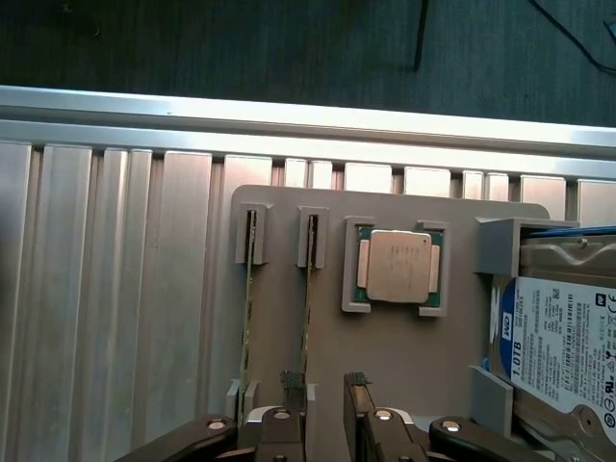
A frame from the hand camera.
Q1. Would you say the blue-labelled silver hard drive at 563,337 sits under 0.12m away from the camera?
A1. no

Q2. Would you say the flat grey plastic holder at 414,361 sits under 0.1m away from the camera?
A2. no

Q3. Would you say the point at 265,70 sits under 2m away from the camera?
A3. yes

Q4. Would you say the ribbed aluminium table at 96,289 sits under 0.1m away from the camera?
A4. no

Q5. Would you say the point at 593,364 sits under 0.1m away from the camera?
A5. no

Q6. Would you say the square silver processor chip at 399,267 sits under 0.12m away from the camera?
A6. no

